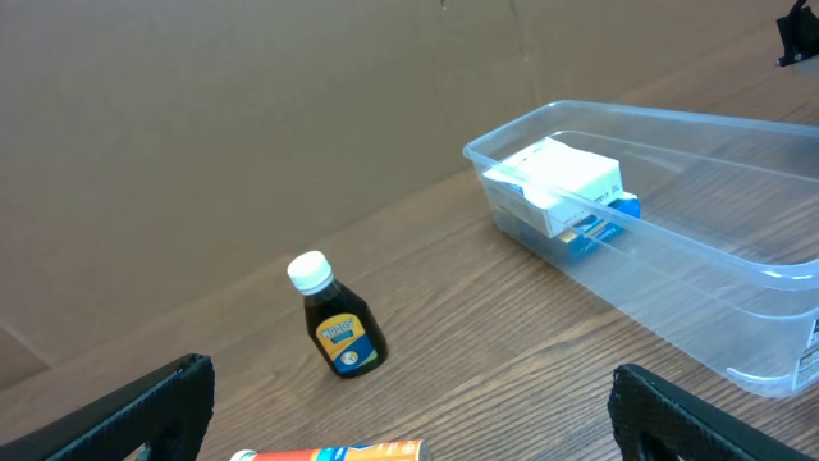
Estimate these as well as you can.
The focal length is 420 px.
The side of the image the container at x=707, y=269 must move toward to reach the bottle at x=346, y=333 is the left.
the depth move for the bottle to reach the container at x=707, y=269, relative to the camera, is closer
